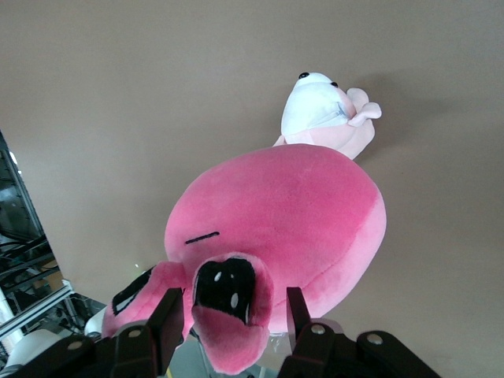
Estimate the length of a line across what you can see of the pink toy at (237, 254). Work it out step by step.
True size ≈ 12.0 cm
Opposite edges: (172, 211), (326, 313)
Size in pixels = sqrt((326 - 172)^2 + (313 - 211)^2) = 185 px
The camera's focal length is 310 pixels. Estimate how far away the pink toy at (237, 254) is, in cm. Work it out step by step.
Depth = focal length * true size / size in pixels = 310 * 12.0 / 185 = 20.1 cm
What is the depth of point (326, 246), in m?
0.179
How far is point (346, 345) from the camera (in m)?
0.110
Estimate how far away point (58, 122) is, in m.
0.972
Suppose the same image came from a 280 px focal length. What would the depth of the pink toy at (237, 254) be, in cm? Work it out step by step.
Depth = focal length * true size / size in pixels = 280 * 12.0 / 185 = 18.2 cm
